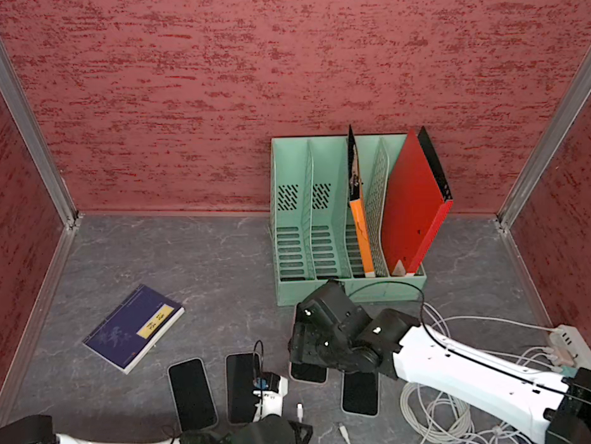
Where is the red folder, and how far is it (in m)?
(410, 201), 0.999 m
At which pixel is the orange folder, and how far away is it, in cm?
(354, 170), 90.1 cm
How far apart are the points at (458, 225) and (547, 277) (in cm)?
24.3
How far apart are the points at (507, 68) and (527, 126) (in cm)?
17.9
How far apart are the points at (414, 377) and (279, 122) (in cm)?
67.9
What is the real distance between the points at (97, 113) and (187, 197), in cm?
31.0
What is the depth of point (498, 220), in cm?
126.6
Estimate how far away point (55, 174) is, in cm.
113.9
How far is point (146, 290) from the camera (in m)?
1.08
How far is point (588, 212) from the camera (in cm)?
97.7
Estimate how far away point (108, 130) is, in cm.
106.9
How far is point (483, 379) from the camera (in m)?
0.50
